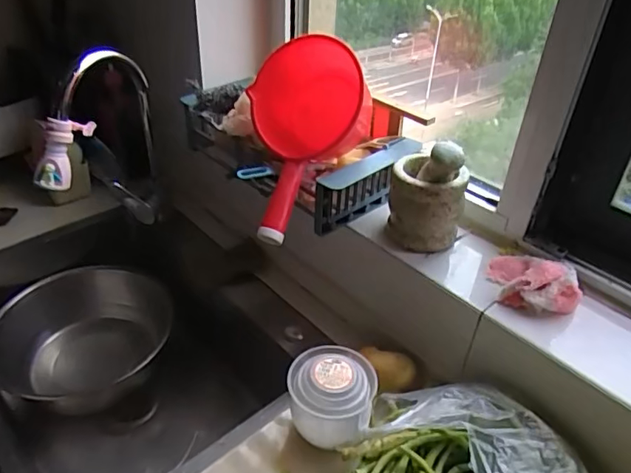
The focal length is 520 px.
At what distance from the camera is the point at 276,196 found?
70.5 centimetres

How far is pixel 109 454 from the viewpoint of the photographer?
87.4 centimetres

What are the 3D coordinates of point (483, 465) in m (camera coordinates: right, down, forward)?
(0.172, 0.234, 0.537)

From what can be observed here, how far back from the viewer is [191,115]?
90.1 cm

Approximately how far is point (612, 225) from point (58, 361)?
98.1 cm

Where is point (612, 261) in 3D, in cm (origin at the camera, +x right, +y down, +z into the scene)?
(40.6, 3.4, 71.7)

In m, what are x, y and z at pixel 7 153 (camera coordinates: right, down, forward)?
(-0.654, -0.176, 1.113)

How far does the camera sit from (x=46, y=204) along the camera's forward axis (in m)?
1.074

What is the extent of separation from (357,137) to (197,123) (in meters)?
0.287

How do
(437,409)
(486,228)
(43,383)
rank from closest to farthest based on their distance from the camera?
(437,409) < (486,228) < (43,383)

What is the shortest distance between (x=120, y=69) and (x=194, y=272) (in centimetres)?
43.7

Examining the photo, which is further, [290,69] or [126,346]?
[126,346]

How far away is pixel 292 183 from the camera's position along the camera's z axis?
0.715 meters

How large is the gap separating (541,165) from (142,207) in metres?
0.688

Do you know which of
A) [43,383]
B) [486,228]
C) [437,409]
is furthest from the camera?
[43,383]

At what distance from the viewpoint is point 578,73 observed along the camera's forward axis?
1.963ft

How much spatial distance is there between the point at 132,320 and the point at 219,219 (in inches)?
10.94

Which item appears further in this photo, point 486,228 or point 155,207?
point 155,207

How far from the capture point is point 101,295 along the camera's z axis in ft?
3.469

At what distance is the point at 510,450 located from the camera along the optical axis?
547 mm

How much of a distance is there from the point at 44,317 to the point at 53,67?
1.762ft

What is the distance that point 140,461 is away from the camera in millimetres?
870

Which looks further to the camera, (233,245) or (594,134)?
(233,245)
